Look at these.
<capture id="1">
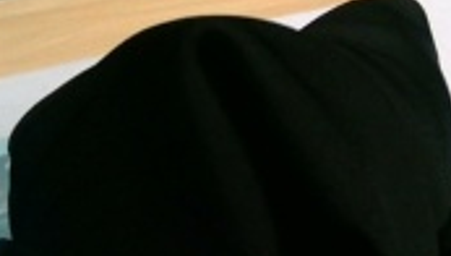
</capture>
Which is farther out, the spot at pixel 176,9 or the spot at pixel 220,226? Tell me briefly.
The spot at pixel 176,9 is the more distant one.

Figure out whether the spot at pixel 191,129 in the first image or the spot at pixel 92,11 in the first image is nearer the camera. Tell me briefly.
The nearer one is the spot at pixel 191,129 in the first image.

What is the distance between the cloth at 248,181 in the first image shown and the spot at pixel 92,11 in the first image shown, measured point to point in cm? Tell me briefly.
49.8 cm or so.

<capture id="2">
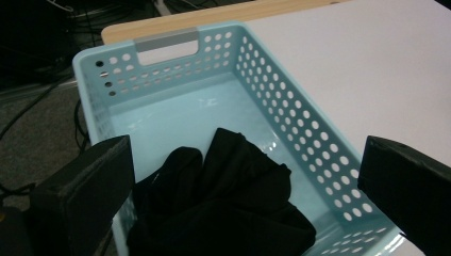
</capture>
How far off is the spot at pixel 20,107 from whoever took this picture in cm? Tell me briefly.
About 107.0 cm from the camera.

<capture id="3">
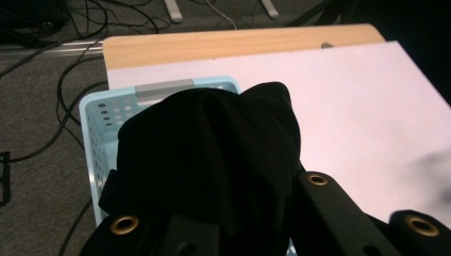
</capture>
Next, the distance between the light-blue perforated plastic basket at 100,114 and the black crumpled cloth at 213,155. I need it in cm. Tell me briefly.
I'd say 28.9 cm.

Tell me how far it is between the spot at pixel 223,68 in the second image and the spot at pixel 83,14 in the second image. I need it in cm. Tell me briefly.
Best guess: 158.9 cm.

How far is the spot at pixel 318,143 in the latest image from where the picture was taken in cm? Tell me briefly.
Roughly 45.4 cm.

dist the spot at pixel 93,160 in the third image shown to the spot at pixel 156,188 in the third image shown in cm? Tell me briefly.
Close to 22.3 cm.

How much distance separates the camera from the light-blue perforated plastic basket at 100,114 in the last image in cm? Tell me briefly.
That's 30.7 cm.

